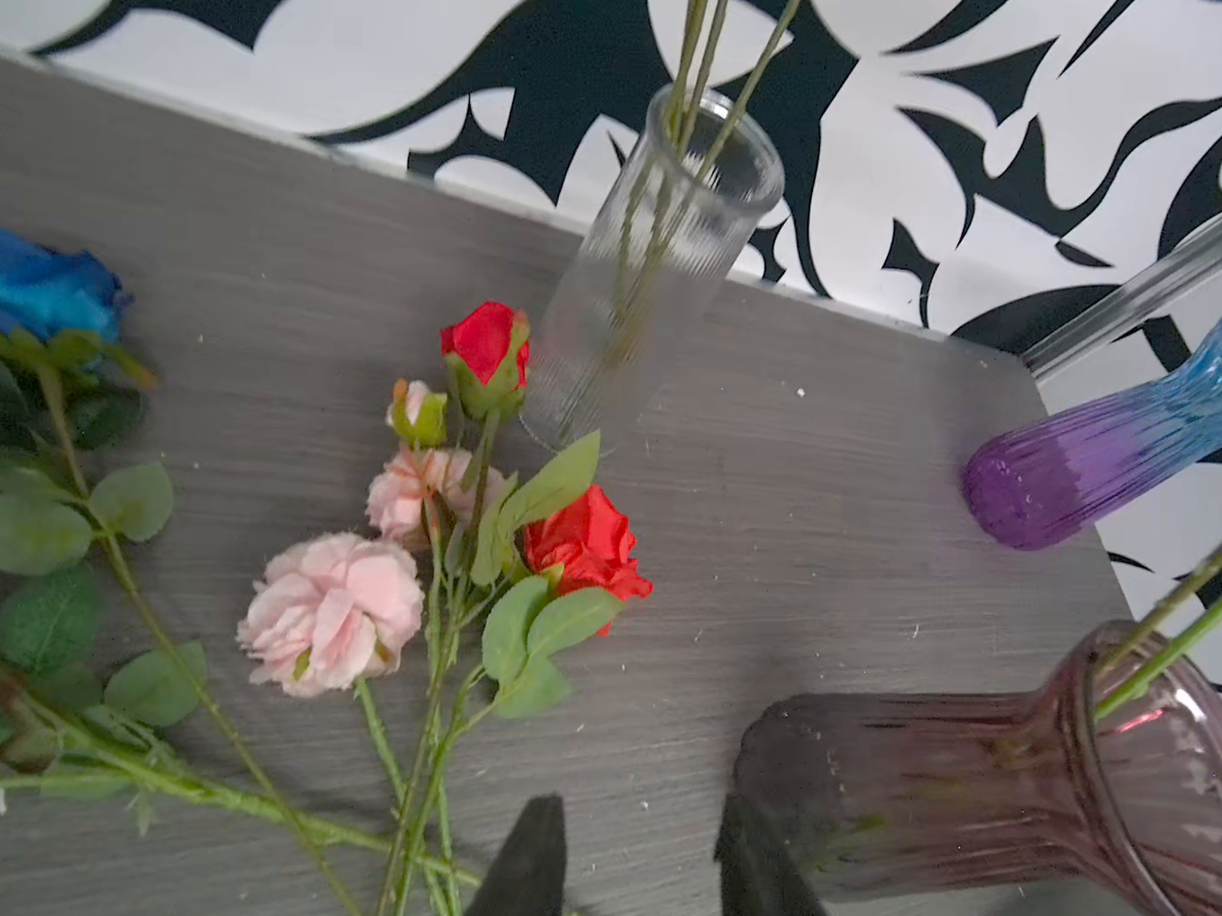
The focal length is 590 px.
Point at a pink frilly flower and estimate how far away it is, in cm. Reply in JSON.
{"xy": [419, 475], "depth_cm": 29.9}
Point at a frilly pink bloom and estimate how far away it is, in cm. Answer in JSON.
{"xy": [331, 621], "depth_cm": 25.7}
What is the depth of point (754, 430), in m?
0.491
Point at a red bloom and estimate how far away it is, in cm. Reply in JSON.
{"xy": [584, 541], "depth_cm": 31.2}
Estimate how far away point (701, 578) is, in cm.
41.0
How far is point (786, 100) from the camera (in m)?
0.461
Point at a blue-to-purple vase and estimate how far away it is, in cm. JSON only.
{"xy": [1054, 475], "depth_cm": 51.8}
